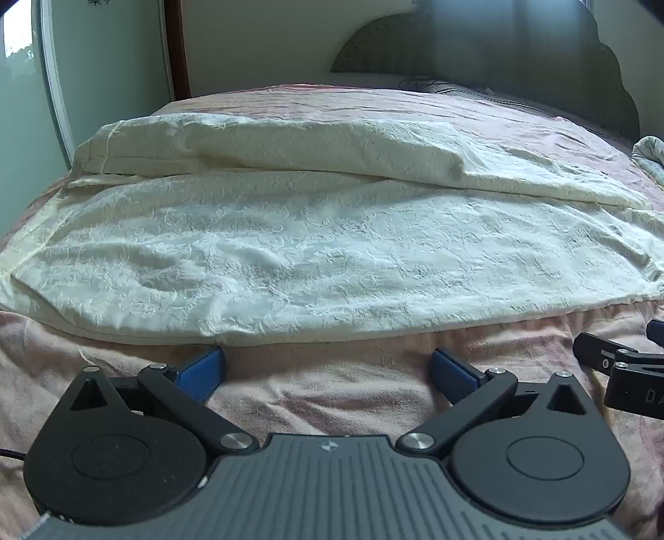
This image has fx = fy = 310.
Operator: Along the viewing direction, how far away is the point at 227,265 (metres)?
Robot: It's roughly 0.170 metres from the lens.
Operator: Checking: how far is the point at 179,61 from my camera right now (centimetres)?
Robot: Around 106.6 centimetres.
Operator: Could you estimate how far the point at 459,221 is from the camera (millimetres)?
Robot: The camera is 207 millimetres from the point at 459,221.
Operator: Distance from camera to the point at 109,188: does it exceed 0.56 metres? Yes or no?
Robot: No
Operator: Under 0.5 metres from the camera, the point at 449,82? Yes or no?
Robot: No
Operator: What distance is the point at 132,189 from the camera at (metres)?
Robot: It's about 0.239 metres away.
